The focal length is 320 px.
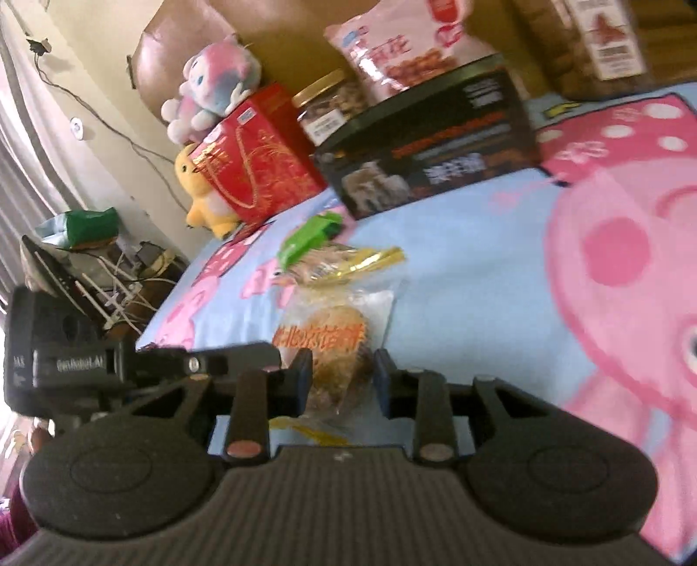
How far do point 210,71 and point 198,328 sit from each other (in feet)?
1.32

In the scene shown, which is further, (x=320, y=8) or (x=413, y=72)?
(x=320, y=8)

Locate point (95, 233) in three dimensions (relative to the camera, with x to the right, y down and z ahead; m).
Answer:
(-0.708, -0.138, 0.728)

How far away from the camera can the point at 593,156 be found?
0.17 m

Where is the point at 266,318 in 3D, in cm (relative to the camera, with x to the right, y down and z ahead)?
(-6.7, 3.4, 28.0)

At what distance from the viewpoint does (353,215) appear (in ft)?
1.06

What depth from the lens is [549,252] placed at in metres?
0.15

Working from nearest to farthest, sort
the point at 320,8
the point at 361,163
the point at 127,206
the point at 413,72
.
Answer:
the point at 361,163 < the point at 413,72 < the point at 320,8 < the point at 127,206

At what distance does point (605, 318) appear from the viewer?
0.343ft

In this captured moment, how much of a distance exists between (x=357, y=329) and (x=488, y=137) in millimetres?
177

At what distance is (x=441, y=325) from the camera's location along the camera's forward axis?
0.539 ft

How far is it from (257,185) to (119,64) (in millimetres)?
588

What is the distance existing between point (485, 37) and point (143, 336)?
2.557 feet

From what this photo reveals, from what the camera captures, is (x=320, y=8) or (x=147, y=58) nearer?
(x=320, y=8)

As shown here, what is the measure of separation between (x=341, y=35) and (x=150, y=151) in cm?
64.8

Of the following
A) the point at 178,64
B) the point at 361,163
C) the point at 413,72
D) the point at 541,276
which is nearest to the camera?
the point at 541,276

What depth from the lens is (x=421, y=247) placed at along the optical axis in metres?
0.22

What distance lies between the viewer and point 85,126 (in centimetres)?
59.8

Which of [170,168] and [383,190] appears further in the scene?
[170,168]

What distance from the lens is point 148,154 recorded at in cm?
73.8

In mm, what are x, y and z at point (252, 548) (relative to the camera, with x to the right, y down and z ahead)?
(-13, 38, 33)

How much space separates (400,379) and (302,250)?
229 millimetres

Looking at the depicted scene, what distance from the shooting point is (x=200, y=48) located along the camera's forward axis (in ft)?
1.55
